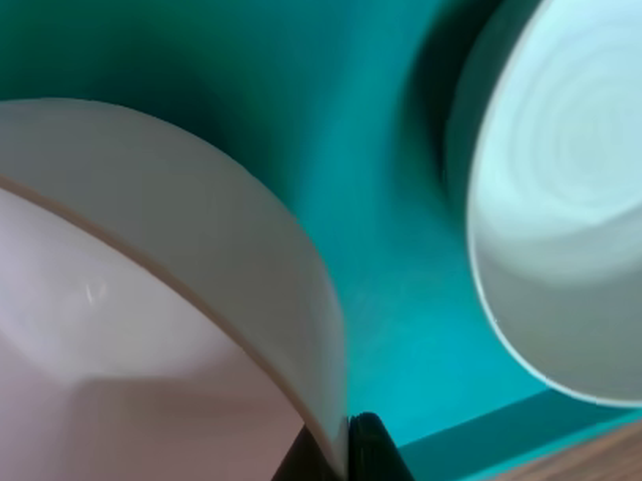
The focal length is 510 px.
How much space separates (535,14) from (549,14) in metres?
0.046

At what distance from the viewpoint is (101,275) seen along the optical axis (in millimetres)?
141

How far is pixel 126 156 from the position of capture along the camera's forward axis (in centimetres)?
8.0

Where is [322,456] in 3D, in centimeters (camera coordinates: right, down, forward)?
(0.0, 3.1, 7.3)

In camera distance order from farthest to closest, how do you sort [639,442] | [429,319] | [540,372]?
[639,442]
[429,319]
[540,372]

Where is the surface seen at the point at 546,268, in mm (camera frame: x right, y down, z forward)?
(69, 9, 152)

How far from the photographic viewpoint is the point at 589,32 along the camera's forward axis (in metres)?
0.128

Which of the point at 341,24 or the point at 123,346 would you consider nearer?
the point at 341,24

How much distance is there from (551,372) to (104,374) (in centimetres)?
12.1

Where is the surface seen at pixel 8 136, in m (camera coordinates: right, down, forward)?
(-0.043, -0.014, 0.072)

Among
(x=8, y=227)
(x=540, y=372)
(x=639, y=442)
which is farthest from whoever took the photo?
(x=639, y=442)

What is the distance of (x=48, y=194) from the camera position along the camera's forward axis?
0.207ft

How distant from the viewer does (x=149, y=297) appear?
145 mm

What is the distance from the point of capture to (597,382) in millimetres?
125

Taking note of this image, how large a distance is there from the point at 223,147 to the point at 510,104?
0.076 metres

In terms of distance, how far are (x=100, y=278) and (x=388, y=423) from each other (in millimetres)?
110

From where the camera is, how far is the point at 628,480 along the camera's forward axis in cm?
21.6

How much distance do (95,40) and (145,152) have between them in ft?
0.187

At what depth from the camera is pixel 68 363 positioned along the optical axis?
0.484ft

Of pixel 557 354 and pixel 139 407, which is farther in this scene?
pixel 139 407

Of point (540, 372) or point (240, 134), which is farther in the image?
point (240, 134)

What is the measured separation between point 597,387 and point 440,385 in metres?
0.063

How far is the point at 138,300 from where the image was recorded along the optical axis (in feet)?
0.476
